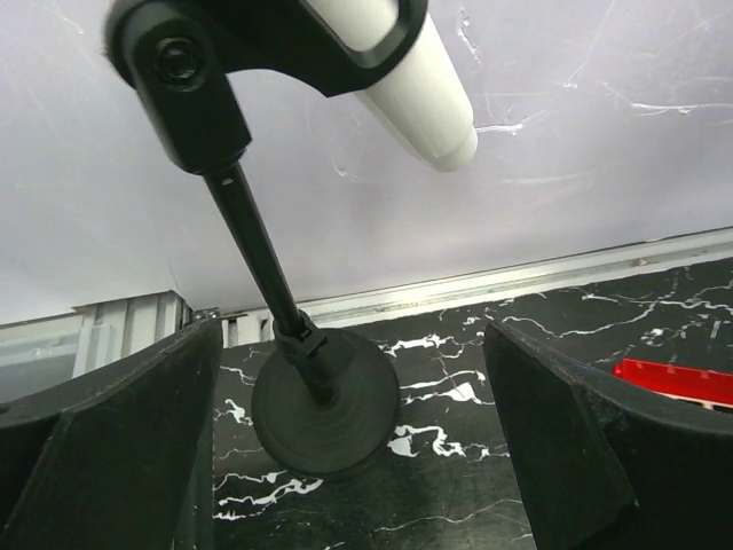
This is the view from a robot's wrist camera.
Input: Please report the left/right offset of the microphone at x=400, y=69 from the gripper. I need it in mm. No need to be exact. Just the number. Positive means right.
Output: +14
Input: would 19 mm of forward travel leave the gripper short of the microphone at x=400, y=69
Reply YES or NO.
Output: YES
